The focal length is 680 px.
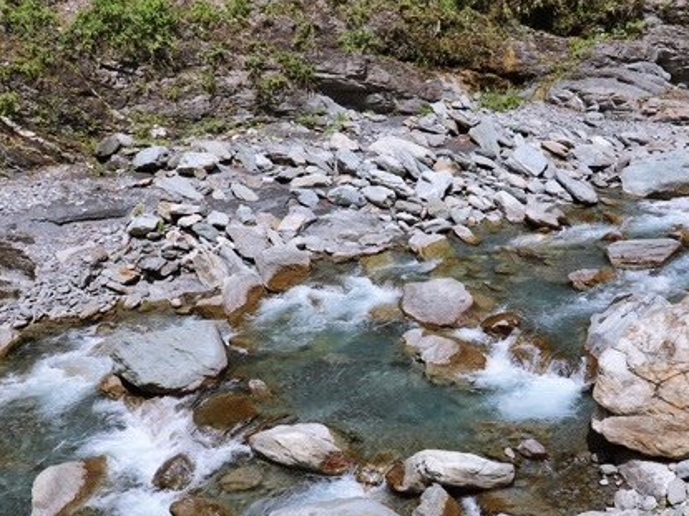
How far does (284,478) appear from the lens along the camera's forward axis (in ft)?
19.2

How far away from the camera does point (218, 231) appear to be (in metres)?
10.1

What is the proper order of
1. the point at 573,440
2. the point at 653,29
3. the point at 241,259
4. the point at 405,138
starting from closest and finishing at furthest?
the point at 573,440
the point at 241,259
the point at 405,138
the point at 653,29

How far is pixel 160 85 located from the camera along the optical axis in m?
14.2

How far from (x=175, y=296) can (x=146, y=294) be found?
35 centimetres

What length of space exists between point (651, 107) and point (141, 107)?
10597 millimetres

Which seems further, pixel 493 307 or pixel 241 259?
pixel 241 259

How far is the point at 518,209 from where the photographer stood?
10458 mm

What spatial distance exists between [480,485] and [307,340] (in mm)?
3213

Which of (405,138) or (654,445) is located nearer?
(654,445)

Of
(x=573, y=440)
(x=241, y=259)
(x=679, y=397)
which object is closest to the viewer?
(x=679, y=397)

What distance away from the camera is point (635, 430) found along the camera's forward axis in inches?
198

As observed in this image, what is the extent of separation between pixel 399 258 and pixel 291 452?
433 centimetres

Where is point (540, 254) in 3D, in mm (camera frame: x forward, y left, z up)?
(9314, -2749, 47)

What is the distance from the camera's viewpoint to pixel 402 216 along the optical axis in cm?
1057

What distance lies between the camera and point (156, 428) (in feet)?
21.9

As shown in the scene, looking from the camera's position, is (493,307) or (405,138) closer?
(493,307)

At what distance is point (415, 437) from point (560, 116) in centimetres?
1032

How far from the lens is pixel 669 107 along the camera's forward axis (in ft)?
47.8

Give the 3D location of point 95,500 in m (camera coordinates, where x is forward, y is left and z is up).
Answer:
(5.89, 2.03, -2.02)

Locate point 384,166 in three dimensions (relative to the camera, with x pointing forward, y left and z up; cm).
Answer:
(1188, -72, 154)

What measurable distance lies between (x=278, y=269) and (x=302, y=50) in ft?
24.0

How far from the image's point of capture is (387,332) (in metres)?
8.01
